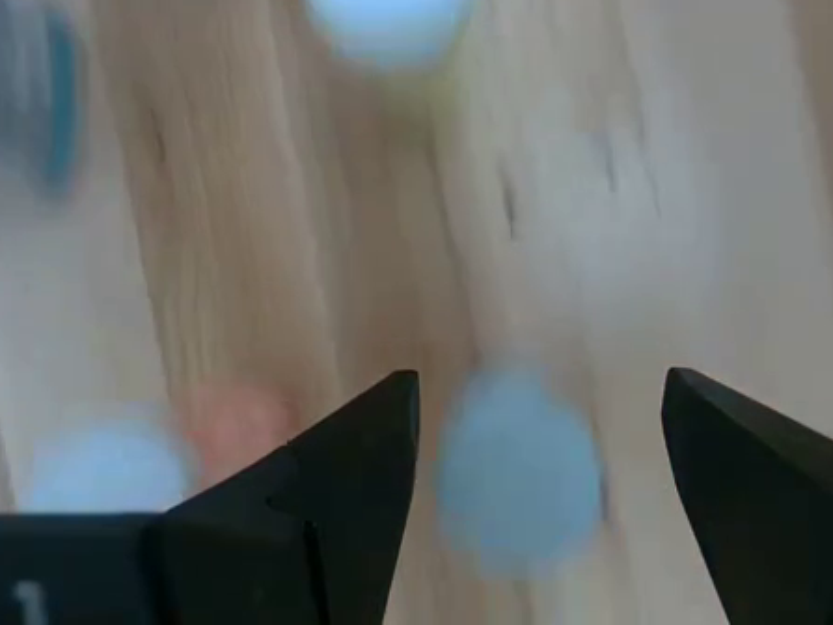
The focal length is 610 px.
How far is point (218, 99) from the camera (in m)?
0.159
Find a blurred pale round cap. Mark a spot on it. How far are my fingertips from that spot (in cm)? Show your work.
Where the fingertips would meet: at (544, 398), depth ~ 10.9 cm
Blurred pale round cap: at (518, 467), depth ~ 10.4 cm
Ahead = object depth - fingertip depth = 10.4 - 10.9 = -0.5 cm
Right of the fingertips ~ -0.5 cm
Down from the fingertips ~ 1.1 cm
Distance = sqrt(ahead**2 + right**2 + down**2) = sqrt((-0.5)**2 + (-0.5)**2 + 1.1**2) = 1.3 cm
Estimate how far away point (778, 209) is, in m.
0.161
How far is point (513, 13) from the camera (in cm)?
16.1
